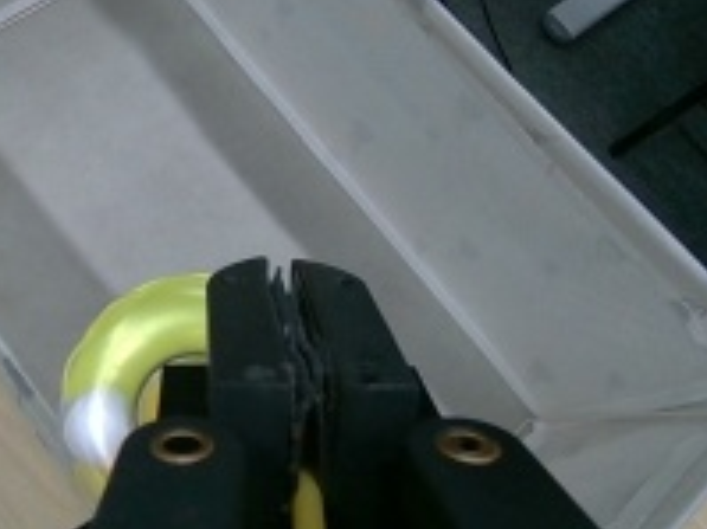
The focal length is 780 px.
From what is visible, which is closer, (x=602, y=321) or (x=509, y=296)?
(x=602, y=321)

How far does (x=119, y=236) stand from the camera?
0.497 metres

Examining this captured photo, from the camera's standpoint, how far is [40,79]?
51.2cm

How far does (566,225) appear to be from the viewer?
1.461 ft

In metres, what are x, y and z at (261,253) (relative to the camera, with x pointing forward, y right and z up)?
(0.527, -0.064, 0.007)

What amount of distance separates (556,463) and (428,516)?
1.499 ft

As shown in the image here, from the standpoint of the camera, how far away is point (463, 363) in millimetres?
550

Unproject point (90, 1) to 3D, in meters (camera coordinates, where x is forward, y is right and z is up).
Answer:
(0.543, -0.192, 0.193)

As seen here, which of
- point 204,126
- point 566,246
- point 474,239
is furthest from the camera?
point 204,126

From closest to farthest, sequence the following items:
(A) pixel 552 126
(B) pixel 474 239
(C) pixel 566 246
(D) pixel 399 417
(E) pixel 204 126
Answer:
(D) pixel 399 417
(A) pixel 552 126
(C) pixel 566 246
(B) pixel 474 239
(E) pixel 204 126

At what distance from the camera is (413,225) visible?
0.547 meters

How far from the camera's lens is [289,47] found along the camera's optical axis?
1.734 feet

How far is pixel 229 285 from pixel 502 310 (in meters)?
0.431

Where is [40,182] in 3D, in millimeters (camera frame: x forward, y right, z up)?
(490, -208, 55)

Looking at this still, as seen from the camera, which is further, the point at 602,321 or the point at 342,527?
the point at 602,321

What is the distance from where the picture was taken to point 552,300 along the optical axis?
19.13 inches

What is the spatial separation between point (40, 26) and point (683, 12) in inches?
61.84

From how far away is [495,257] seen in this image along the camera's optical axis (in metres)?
0.504

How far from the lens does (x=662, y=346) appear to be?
0.440m

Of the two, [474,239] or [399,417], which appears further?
[474,239]

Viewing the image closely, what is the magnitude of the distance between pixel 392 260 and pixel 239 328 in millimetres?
467

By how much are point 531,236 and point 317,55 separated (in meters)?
0.178
